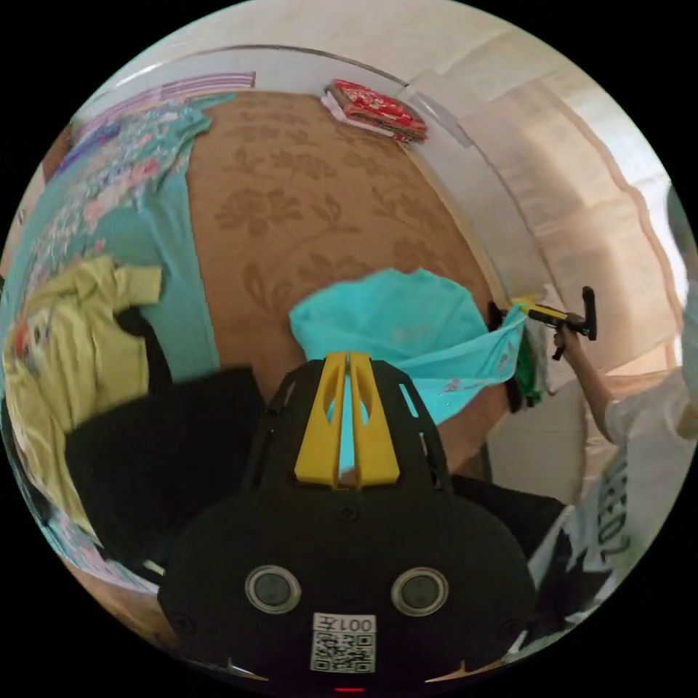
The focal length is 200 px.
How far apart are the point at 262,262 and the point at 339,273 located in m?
0.159

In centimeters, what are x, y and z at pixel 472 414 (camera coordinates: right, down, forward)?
(33.0, 15.8, 49.5)

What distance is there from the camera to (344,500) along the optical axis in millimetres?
50

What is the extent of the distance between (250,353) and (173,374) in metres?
0.133

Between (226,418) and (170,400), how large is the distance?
0.081 metres

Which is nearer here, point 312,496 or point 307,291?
point 312,496

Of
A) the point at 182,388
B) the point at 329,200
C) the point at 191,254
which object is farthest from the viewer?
the point at 329,200

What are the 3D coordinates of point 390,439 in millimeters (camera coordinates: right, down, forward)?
(14, 31, 73)

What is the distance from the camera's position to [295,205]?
39.8cm

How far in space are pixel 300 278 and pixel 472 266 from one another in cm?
67.0

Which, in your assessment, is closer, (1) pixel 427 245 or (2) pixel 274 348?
(2) pixel 274 348

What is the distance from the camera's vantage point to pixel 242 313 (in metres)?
0.312

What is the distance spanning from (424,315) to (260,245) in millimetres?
389

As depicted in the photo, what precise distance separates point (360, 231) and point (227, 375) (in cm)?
44.8

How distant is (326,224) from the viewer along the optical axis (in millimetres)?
423

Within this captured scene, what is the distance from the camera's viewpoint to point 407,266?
504mm

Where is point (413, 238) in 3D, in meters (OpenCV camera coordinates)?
(0.183, -0.355, 0.542)

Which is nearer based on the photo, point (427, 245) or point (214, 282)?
point (214, 282)

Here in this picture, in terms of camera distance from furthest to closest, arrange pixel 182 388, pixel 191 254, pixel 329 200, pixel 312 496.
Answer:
pixel 329 200 → pixel 191 254 → pixel 182 388 → pixel 312 496

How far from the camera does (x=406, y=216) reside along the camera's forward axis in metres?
0.554

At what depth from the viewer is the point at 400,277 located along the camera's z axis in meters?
0.465

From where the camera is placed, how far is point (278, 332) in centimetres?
33.4

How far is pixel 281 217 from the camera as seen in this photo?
1.237 feet
